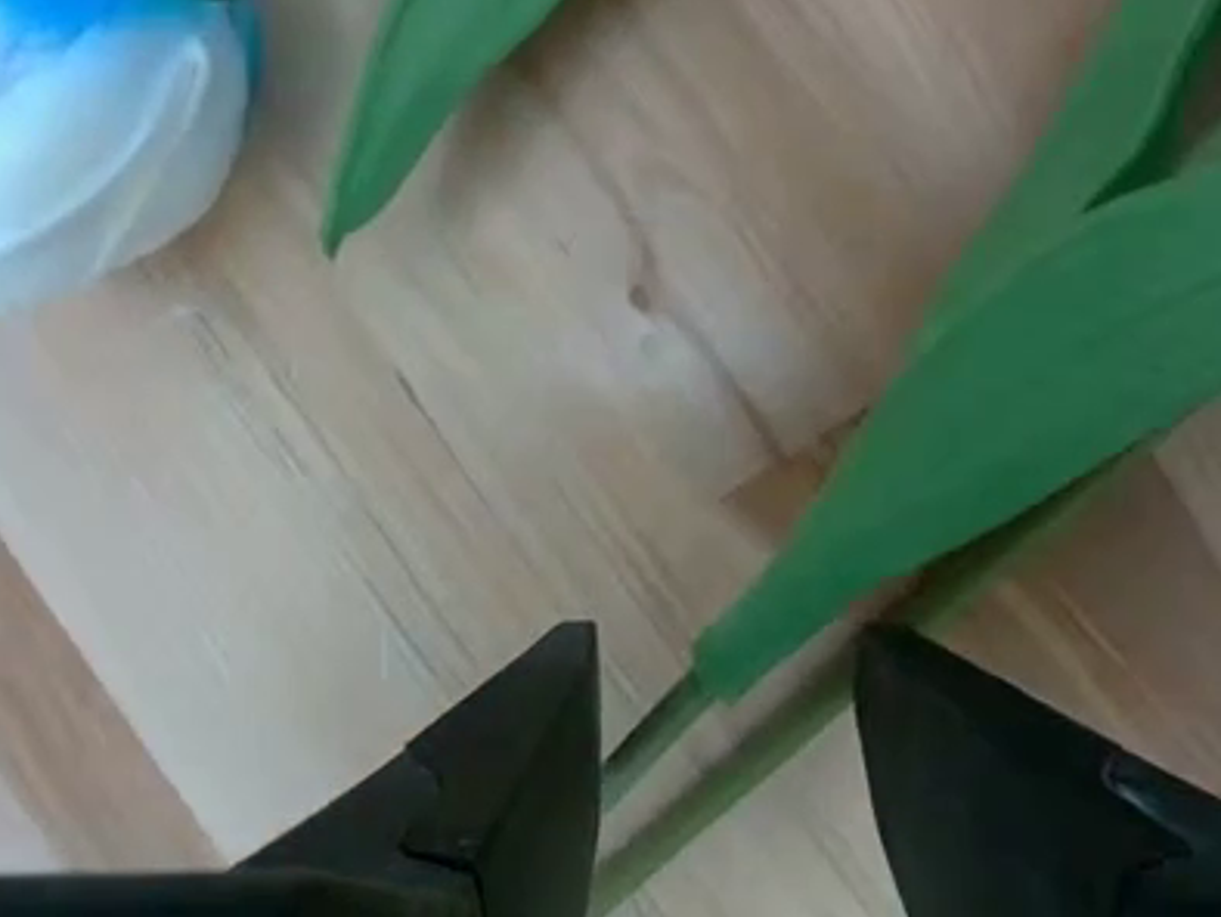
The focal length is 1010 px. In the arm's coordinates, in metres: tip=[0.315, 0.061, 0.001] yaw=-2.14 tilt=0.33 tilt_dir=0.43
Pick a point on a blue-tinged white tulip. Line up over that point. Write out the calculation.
Blue-tinged white tulip: pixel (38, 103)
Going straight down, the gripper lands at: (729, 674)
Offset right in the picture ≈ -0.065 m
Offset up in the picture ≈ 0.059 m
Picture right, in the arm's axes = (cos(yaw), sin(yaw)) = (cos(-2.14), sin(-2.14)) = (-0.539, -0.842)
Picture up, in the arm's axes = (-sin(yaw), cos(yaw)) = (0.842, -0.539)
Move = offset right * picture right + offset up * picture up = -0.065 * (-0.539, -0.842) + 0.059 * (0.842, -0.539) = (0.085, 0.023) m
New position = tip + move = (0.315, 0.061) + (0.085, 0.023) = (0.400, 0.084) m
Length of the move = sqrt(0.085^2 + 0.023^2) = 0.088 m
Lined up before moving (within 0.02 m)? 0.088 >= 0.02, so no
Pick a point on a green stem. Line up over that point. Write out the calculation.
Green stem: pixel (723, 788)
Going straight down, the gripper lands at: (729, 674)
Offset right in the picture ≈ -0.002 m
Offset up in the picture ≈ -0.018 m
Picture right, in the arm's axes = (cos(yaw), sin(yaw)) = (cos(-2.14), sin(-2.14)) = (-0.539, -0.842)
Picture up, in the arm's axes = (-sin(yaw), cos(yaw)) = (0.842, -0.539)
Move = offset right * picture right + offset up * picture up = -0.002 * (-0.539, -0.842) + (-0.018) * (0.842, -0.539) = (-0.014, 0.011) m
New position = tip + move = (0.315, 0.061) + (-0.014, 0.011) = (0.301, 0.072) m
Length of the move = sqrt((-0.014)^2 + 0.011^2) = 0.018 m
Lined up before moving (within 0.02 m)? 0.018 < 0.02, so yes
